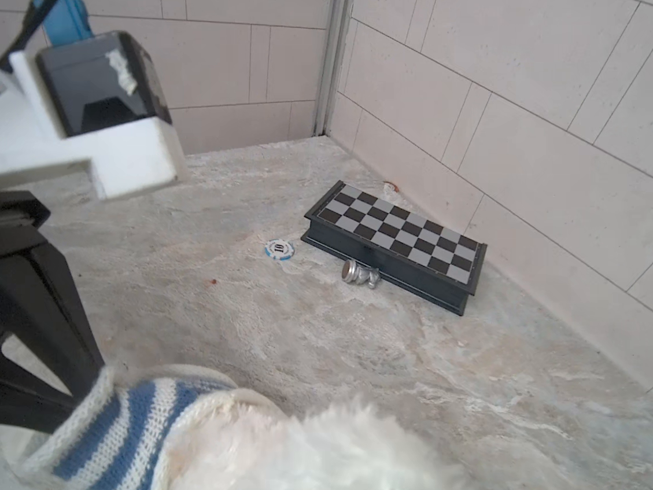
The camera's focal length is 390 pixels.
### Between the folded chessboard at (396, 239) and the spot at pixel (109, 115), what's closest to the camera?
The spot at pixel (109, 115)

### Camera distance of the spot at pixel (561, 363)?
48.4 cm

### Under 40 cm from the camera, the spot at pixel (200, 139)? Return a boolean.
False

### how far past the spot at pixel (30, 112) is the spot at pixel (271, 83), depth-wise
66.2 cm

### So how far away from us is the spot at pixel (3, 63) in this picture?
14.2 cm

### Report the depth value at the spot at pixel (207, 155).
70.7 cm

